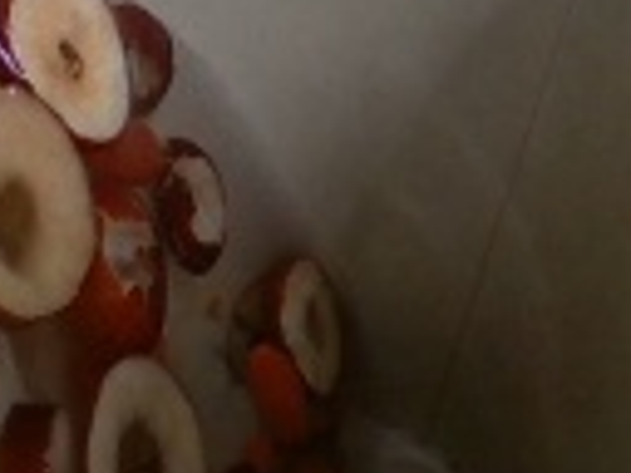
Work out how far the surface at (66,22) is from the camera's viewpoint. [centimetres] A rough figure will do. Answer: The depth of the surface at (66,22) is 9 centimetres.
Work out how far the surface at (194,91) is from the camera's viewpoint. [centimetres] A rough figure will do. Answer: The depth of the surface at (194,91) is 12 centimetres.
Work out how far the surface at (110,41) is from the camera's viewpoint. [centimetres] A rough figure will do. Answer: The depth of the surface at (110,41) is 10 centimetres.
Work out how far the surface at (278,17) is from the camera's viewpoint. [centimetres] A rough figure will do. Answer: The depth of the surface at (278,17) is 12 centimetres.
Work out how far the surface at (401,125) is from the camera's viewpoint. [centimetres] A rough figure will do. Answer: The depth of the surface at (401,125) is 13 centimetres.
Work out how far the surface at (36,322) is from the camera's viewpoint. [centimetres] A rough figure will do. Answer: The depth of the surface at (36,322) is 9 centimetres.
